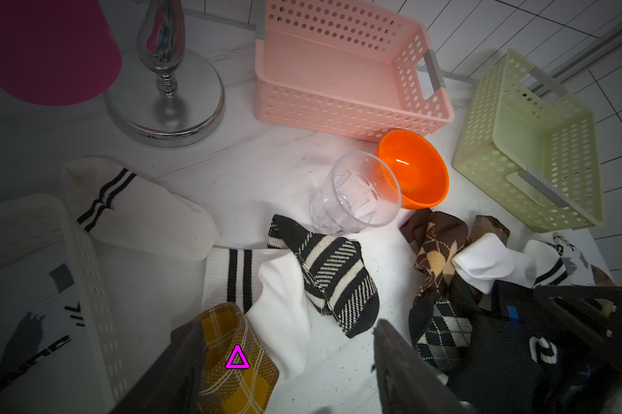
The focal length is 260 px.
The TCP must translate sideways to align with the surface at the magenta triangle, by 1.3 inches to the left.
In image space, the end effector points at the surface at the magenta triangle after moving down.
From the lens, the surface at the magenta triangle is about 7.9 inches away.
